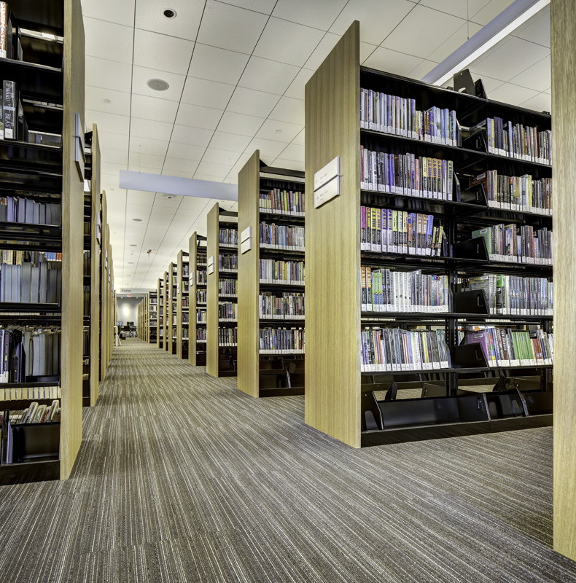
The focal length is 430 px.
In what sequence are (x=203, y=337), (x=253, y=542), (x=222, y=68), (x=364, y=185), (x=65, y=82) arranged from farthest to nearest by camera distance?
(x=203, y=337) → (x=222, y=68) → (x=364, y=185) → (x=65, y=82) → (x=253, y=542)

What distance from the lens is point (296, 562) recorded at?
55.5 inches

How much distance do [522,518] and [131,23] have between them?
459 centimetres

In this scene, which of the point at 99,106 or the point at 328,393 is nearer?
the point at 328,393

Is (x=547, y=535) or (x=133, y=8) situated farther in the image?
(x=133, y=8)

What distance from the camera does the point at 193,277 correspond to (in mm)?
7945

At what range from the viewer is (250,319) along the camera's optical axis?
487 cm

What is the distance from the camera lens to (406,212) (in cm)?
310

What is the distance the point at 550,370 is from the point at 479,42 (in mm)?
2814

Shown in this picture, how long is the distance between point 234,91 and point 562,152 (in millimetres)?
4264

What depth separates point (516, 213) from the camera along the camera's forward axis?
3.38 meters

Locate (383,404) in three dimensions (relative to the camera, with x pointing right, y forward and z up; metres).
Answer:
(0.66, 2.94, -0.78)

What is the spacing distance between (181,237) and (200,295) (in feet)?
17.5

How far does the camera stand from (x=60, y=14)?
2379 mm

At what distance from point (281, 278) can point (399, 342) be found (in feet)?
7.06

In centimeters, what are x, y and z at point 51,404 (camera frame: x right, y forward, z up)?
(-183, 332, -87)

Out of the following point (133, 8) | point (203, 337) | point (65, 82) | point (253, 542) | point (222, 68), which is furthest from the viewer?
point (203, 337)

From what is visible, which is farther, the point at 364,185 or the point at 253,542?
the point at 364,185

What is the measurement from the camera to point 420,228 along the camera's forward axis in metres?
3.08

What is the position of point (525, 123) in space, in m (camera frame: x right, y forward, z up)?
(1.99, 3.60, 1.41)

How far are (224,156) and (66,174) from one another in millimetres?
4890

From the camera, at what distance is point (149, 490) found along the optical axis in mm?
2025

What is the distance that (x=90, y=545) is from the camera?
1523mm
